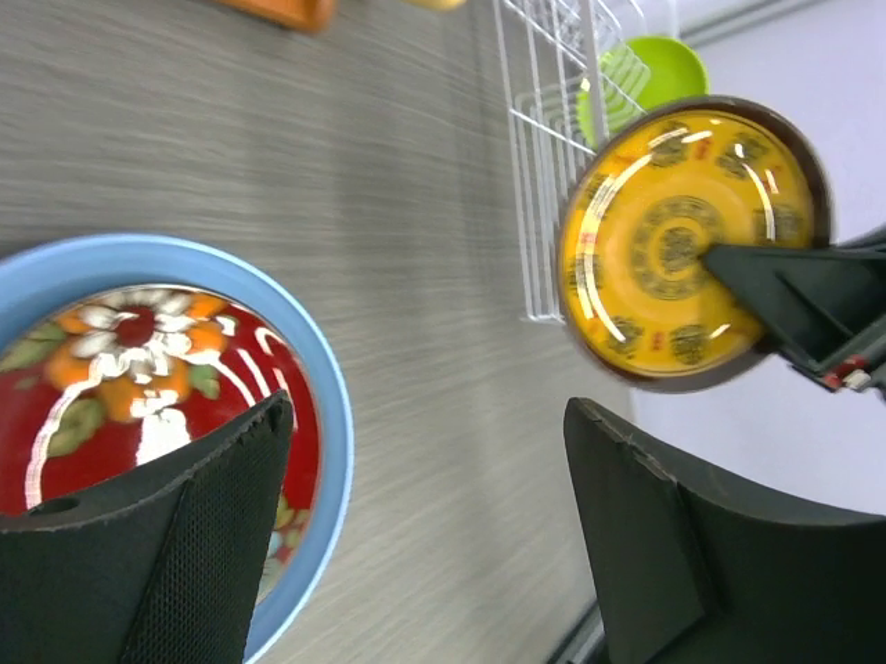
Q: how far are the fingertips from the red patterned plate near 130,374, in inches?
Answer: 5.9 in.
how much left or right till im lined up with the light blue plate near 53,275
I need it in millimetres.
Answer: Left: 142 mm.
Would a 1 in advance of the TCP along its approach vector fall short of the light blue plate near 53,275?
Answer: Yep.
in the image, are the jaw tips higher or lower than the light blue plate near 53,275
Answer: Lower.
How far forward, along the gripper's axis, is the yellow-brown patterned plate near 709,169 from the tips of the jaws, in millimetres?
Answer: 157 mm.
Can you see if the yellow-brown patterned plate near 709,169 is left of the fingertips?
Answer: Nope.
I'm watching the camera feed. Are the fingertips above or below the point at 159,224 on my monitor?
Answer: Below.
